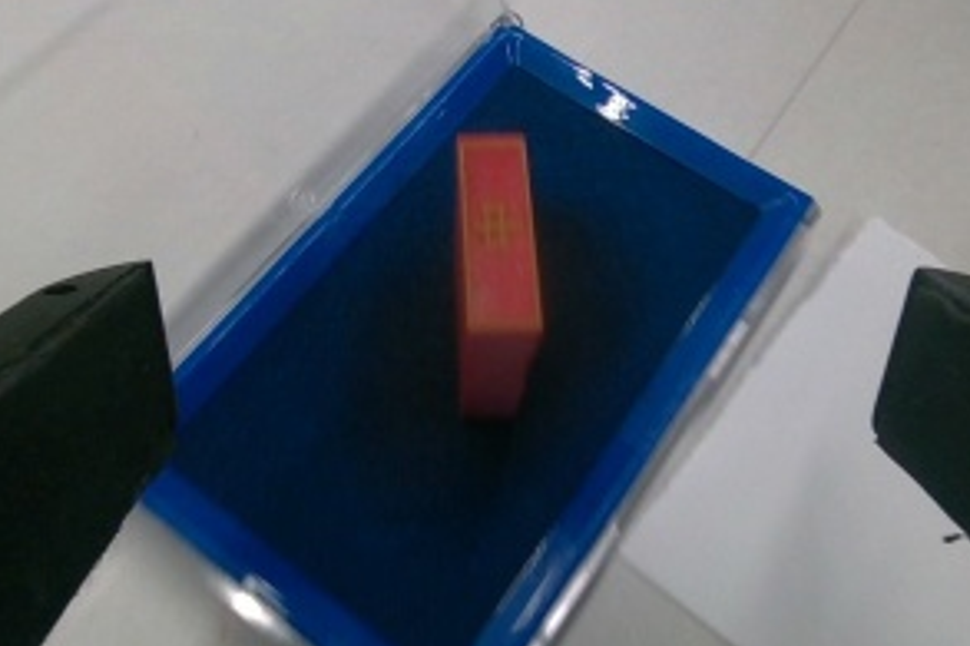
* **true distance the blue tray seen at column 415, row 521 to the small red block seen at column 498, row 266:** 49 mm
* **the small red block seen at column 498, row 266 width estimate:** 12 mm
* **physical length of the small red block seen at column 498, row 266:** 50 mm
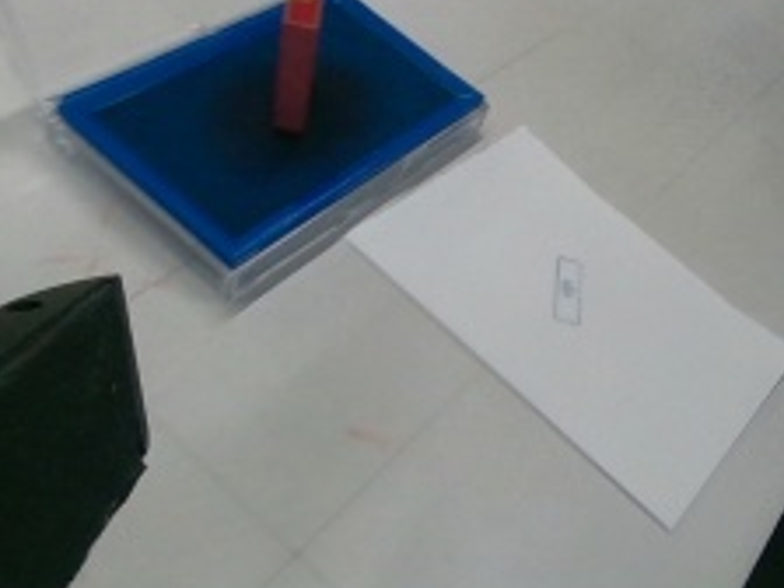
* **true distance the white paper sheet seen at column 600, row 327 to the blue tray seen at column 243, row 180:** 134 mm
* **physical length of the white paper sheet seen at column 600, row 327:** 146 mm
